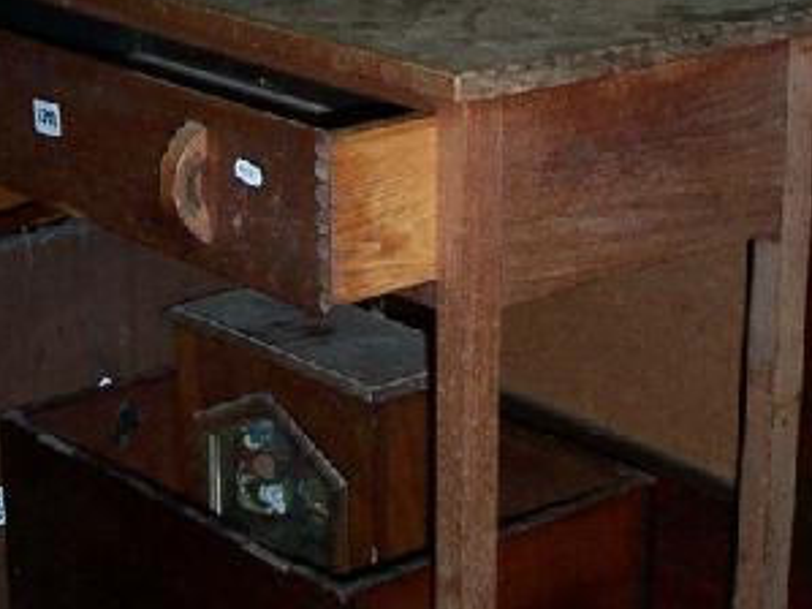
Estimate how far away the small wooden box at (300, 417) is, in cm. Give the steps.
Opposite edges: (343, 309), (343, 575)
Real size ≈ 22.9 cm
Size in pixels = 575 - 309 = 266 px
Focal length ≈ 1950 px
Depth = focal length * real size / size in pixels = 1950 * 22.9 / 266 = 167.9 cm
